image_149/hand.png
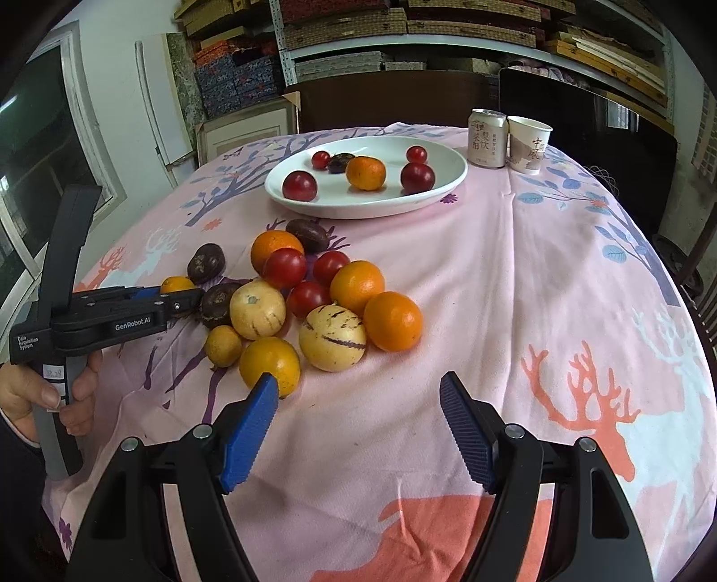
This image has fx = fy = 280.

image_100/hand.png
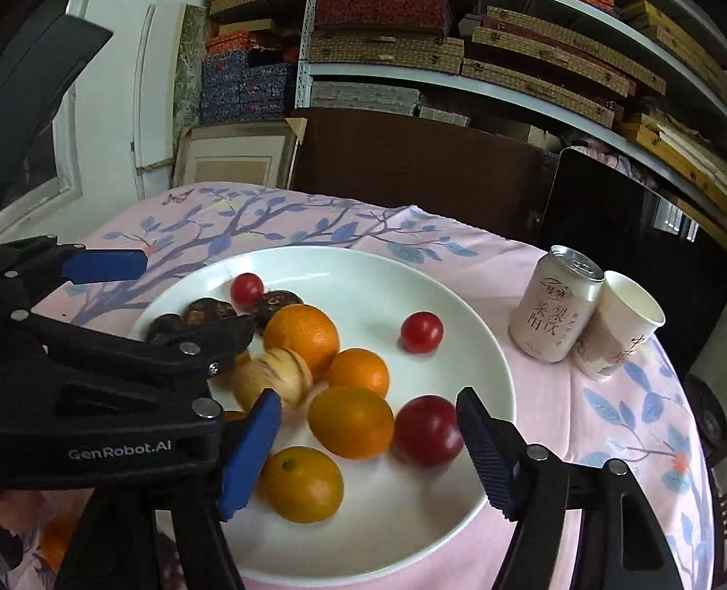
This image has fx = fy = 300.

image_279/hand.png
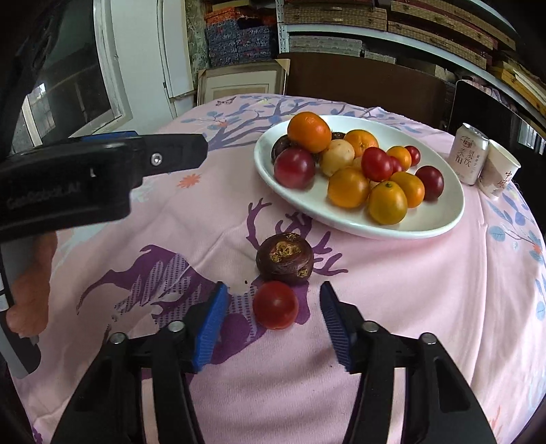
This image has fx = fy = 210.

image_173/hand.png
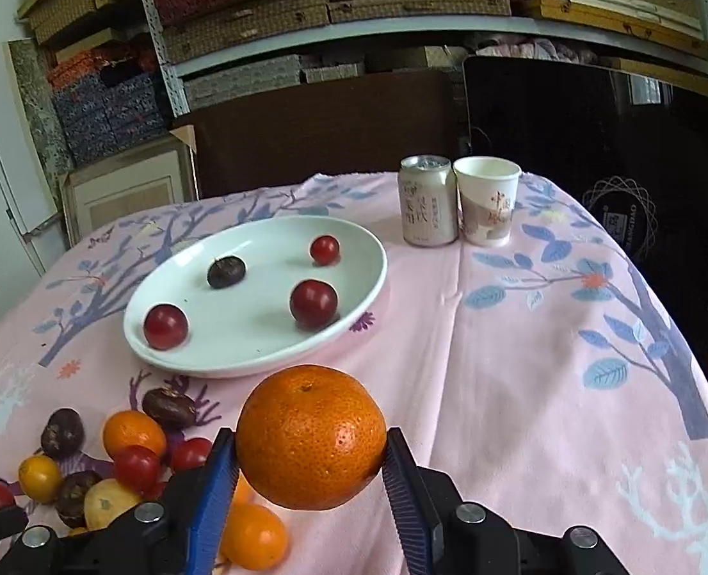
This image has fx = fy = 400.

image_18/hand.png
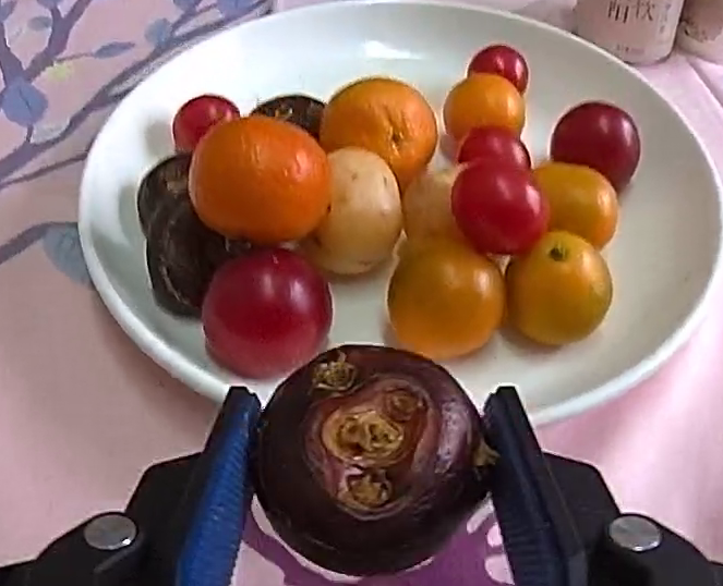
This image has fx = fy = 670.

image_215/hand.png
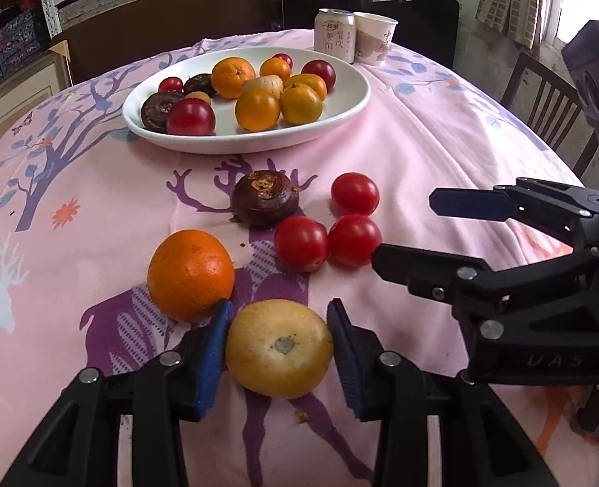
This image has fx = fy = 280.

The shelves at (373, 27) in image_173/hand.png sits 967 millimeters from the camera.
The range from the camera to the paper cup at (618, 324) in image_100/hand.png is 175 millimeters.
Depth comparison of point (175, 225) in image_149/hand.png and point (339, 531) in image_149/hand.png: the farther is point (175, 225) in image_149/hand.png.
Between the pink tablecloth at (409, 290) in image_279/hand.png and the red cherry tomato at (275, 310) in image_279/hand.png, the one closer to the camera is the red cherry tomato.
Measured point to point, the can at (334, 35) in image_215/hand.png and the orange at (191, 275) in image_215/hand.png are 386 millimeters apart.
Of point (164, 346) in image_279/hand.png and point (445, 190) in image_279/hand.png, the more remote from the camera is point (445, 190) in image_279/hand.png.
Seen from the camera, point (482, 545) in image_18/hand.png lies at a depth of 185 millimeters.
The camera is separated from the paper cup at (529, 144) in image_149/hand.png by 294 millimeters.
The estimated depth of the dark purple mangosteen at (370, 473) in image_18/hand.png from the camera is 104 millimeters.
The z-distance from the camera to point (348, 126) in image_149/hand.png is 1025 millimeters.
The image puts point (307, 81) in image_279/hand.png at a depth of 886 millimeters.
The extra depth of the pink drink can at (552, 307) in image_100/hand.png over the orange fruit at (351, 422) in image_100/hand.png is 85 millimeters.
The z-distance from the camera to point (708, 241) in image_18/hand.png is 223 millimeters.
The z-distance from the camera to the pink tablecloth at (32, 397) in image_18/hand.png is 215 millimeters.
